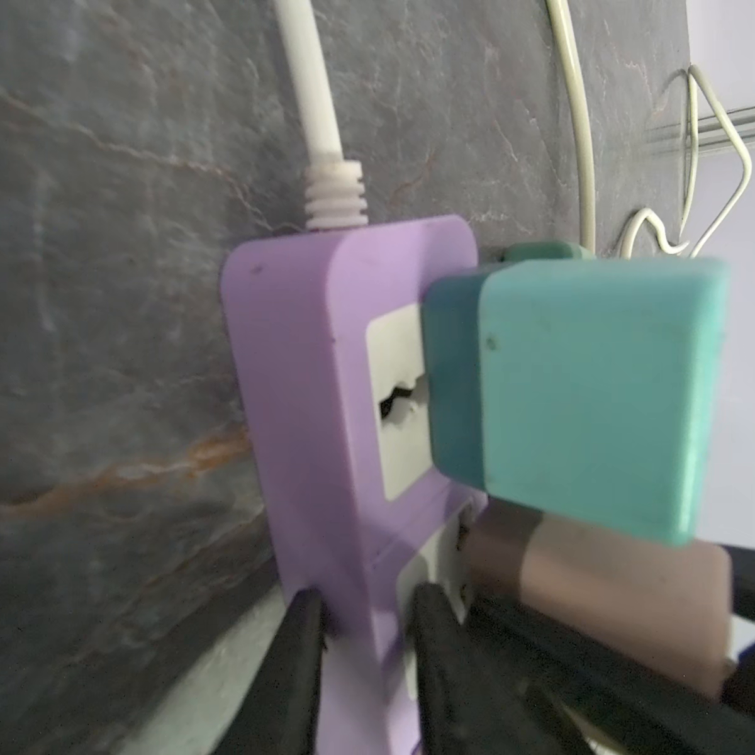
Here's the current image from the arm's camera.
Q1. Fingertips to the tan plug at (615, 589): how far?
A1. around 52 millimeters

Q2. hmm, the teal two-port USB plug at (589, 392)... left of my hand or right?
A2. right

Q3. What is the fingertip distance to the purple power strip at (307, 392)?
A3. around 51 millimeters

